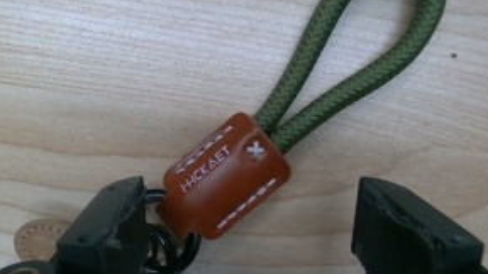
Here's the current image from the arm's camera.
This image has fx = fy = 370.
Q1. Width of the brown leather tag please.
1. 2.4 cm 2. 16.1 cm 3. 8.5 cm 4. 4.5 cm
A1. 1. 2.4 cm

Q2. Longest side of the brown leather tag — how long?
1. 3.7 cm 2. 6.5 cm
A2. 1. 3.7 cm

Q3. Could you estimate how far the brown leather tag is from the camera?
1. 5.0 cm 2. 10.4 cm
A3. 2. 10.4 cm

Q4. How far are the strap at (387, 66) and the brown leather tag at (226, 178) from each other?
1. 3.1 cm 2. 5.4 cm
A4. 2. 5.4 cm

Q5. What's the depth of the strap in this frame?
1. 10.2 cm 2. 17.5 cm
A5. 1. 10.2 cm

